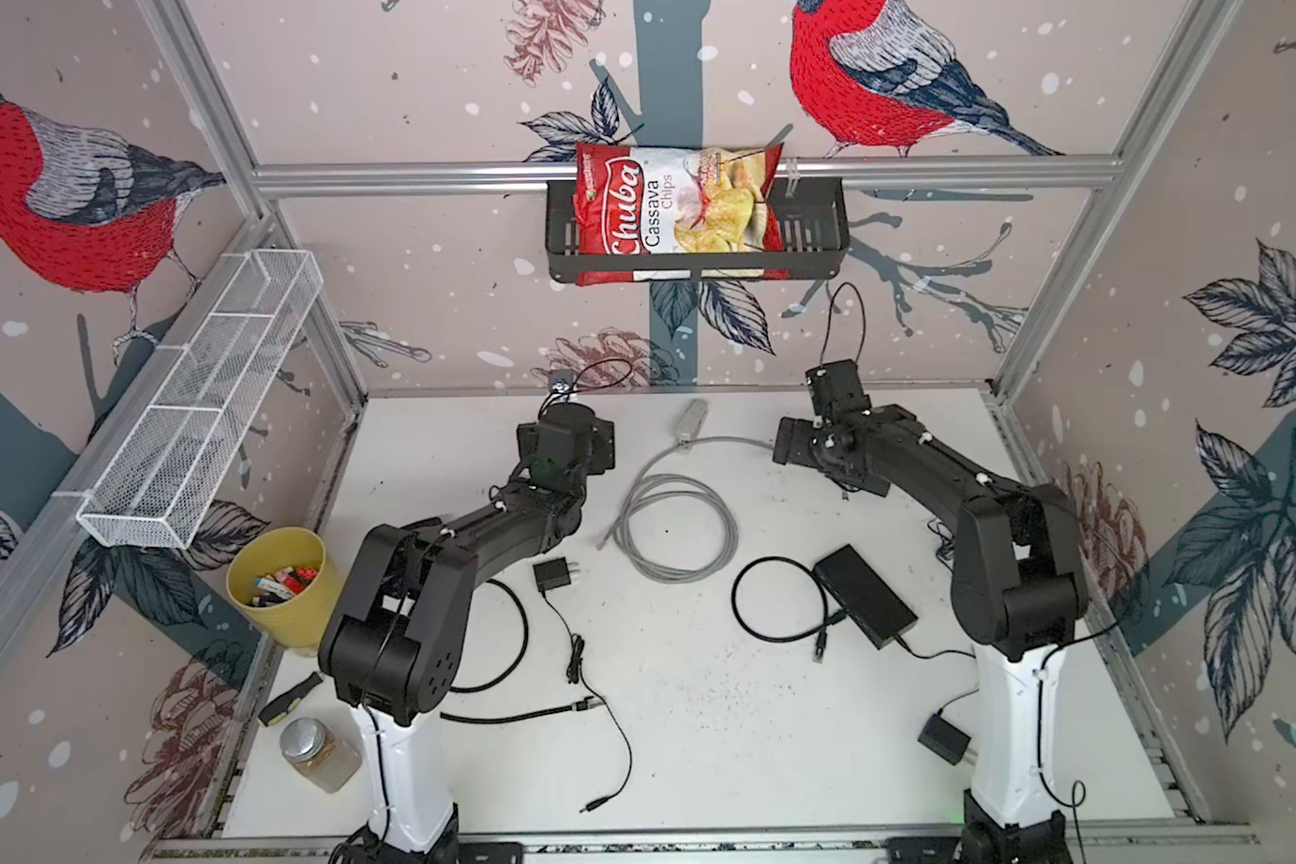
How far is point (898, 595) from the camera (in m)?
0.96
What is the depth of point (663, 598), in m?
0.97
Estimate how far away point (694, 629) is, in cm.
94.1
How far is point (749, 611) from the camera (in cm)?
95.8
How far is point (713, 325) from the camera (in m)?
1.19
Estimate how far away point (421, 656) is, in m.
0.51
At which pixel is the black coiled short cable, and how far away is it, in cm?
(820, 635), 93.0 cm
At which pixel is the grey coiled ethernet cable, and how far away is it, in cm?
(640, 488), 108.3 cm
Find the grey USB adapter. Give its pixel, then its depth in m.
(691, 422), 1.149 m
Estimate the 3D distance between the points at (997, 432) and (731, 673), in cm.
66.3
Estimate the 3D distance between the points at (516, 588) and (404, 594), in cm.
41.8
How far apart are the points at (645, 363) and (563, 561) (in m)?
0.42
